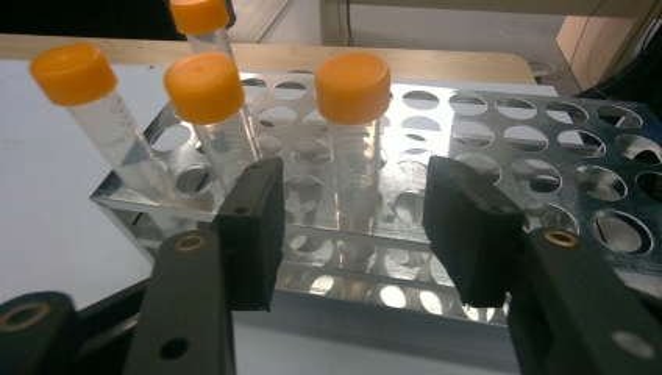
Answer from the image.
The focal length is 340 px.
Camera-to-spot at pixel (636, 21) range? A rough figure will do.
around 115 centimetres
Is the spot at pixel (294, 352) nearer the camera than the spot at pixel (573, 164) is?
no
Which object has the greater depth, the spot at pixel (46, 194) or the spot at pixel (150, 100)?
the spot at pixel (150, 100)
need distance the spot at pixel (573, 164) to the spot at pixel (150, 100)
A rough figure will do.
around 33 centimetres
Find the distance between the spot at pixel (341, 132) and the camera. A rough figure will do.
around 10 centimetres
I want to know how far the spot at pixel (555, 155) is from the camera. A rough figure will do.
around 14 centimetres
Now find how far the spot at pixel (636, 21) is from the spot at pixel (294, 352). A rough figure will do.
around 159 centimetres
